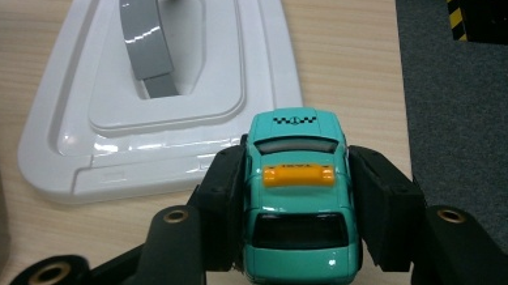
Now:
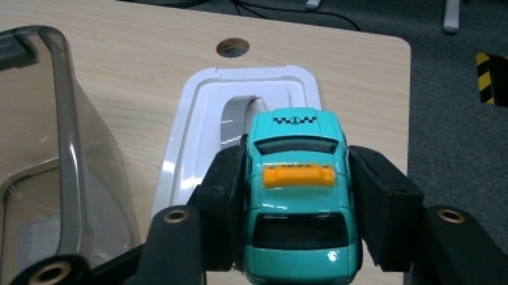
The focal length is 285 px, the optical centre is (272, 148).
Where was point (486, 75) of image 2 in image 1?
[457, 12]
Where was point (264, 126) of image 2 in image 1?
moved
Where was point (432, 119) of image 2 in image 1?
[406, 61]
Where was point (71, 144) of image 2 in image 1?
out of view
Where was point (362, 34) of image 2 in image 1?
out of view
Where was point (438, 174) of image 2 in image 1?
[416, 116]
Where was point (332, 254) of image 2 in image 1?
moved
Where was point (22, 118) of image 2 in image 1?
out of view
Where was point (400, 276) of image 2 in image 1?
hidden
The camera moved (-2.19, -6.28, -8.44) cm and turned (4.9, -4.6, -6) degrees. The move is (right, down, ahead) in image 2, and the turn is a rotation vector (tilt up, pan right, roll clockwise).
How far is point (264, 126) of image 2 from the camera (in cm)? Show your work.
Match in image 1: it moved, so can't triangulate
Depth ~ 10.1 cm
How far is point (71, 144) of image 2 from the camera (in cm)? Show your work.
Match in image 1: out of view, so can't triangulate
Depth ~ 17.2 cm
